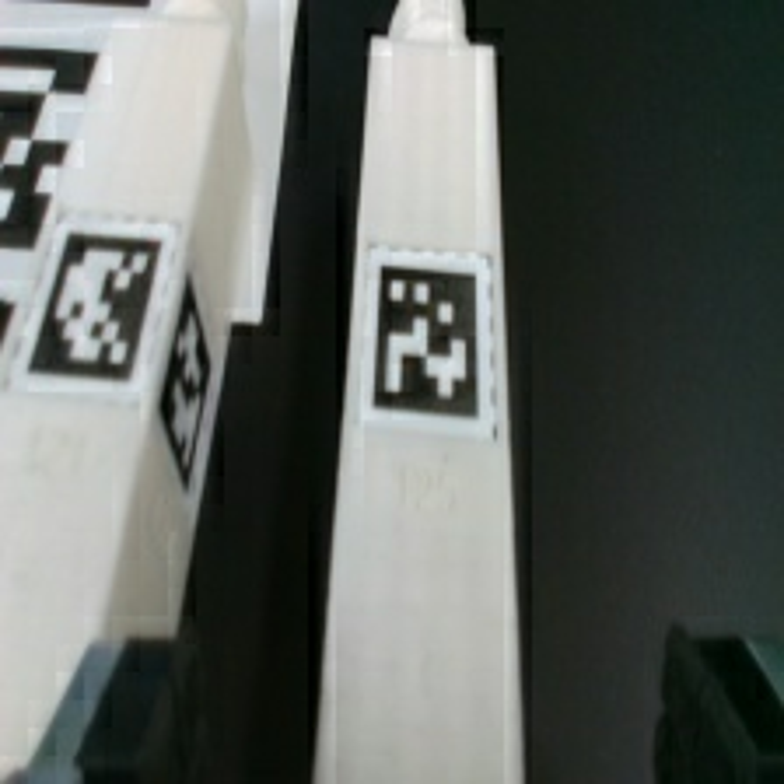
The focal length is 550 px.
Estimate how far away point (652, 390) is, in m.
0.143
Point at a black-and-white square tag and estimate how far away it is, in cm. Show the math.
Position in the image: (428, 362)
Endpoints: (369, 341), (491, 341)
Size in the image = 491 - 369 = 122 px
Real size ≈ 2.4 cm
Distance = focal length · real size / size in the image = 550 · 2.4 / 122 = 10.8 cm
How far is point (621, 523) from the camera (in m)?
0.131
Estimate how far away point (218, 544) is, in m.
0.126
